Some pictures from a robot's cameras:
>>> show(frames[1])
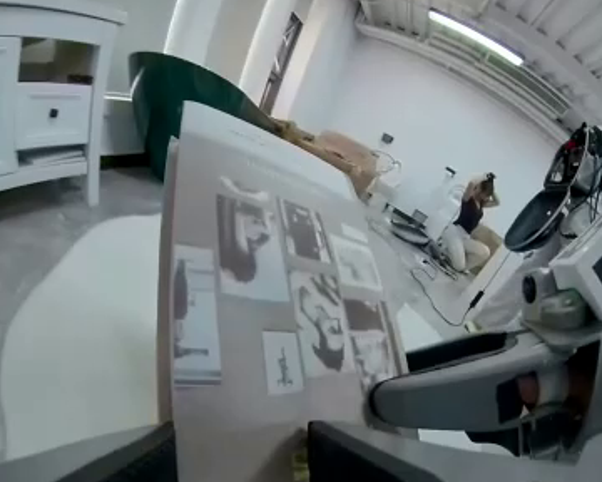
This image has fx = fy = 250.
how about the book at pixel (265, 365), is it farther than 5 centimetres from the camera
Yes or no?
yes
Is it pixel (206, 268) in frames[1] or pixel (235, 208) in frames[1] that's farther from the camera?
The farther one is pixel (235, 208) in frames[1].
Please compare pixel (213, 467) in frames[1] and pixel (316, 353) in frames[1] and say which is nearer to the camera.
Pretty sure it's pixel (213, 467) in frames[1].
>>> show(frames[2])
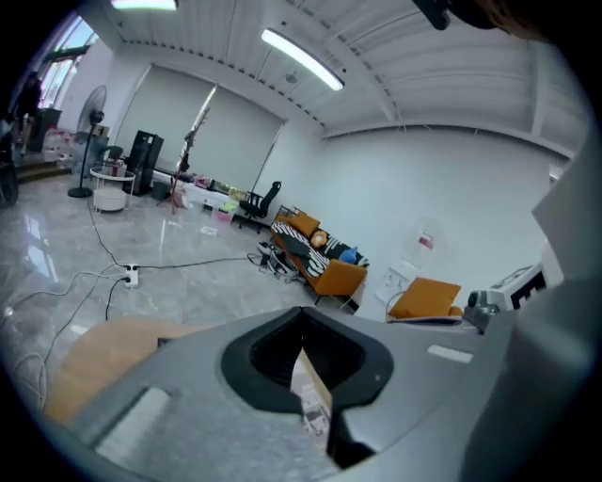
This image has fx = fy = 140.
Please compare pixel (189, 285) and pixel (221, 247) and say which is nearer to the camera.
It's pixel (189, 285).
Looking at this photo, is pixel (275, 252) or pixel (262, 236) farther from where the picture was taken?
pixel (262, 236)
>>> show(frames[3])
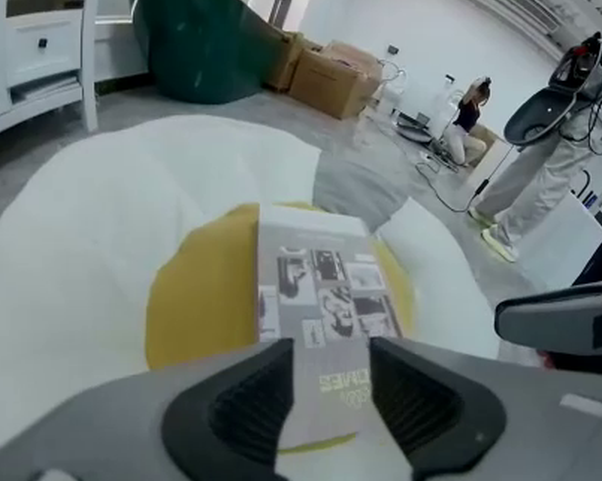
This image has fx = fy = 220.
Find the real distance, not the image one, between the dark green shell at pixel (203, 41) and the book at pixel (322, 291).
Roughly 130.4 centimetres.
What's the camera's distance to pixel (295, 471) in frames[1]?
The depth is 7.7 centimetres.
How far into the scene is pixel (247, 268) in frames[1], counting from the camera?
Maybe 10.8 centimetres.
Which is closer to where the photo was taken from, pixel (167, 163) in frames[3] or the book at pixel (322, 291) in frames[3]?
Pretty sure it's the book at pixel (322, 291) in frames[3].
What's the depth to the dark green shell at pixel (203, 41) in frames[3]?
That's 86.3 centimetres.
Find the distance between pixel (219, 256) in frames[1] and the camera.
10.3 centimetres, roughly.
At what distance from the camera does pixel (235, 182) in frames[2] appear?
It's roughly 292.9 centimetres from the lens.
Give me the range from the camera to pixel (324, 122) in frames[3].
165.2 centimetres.
